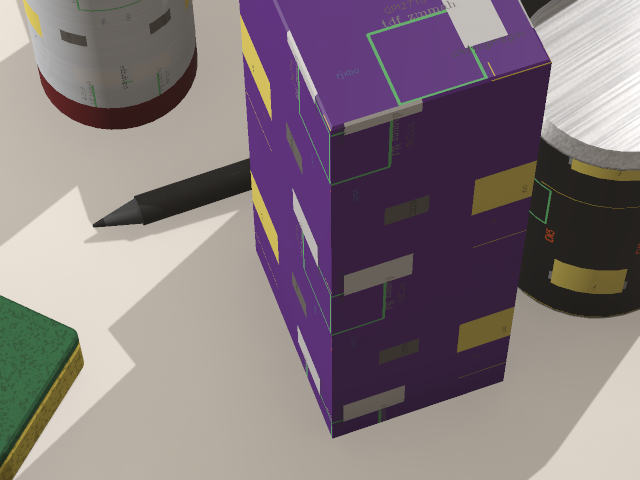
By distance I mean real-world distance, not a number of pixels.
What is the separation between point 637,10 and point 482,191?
0.360 feet

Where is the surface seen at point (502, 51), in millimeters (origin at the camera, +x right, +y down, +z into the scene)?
(51, -52, 584)

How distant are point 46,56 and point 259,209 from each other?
0.108 m

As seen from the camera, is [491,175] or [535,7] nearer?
[491,175]

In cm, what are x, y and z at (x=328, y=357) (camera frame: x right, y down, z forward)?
(0.3, 3.9, 69.6)

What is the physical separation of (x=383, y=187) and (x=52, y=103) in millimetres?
245

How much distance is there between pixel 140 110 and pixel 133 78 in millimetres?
22

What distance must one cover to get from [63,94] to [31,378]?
12.5 cm

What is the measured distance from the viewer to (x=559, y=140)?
67.9 cm

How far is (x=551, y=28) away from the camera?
69.8 centimetres

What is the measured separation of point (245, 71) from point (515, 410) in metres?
0.164

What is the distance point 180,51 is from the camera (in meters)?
0.792

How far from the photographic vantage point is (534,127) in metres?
0.610

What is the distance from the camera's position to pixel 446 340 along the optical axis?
2.327ft

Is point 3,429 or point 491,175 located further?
point 3,429

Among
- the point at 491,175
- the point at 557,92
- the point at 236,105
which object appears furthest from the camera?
the point at 236,105

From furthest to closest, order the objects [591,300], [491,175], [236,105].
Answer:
[236,105] > [591,300] > [491,175]

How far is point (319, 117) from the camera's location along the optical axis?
58.1cm

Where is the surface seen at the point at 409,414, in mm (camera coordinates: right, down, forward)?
(32, 62, 749)

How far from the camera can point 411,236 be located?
2.096 feet

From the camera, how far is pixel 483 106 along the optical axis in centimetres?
59.0

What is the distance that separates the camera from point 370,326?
2.231ft
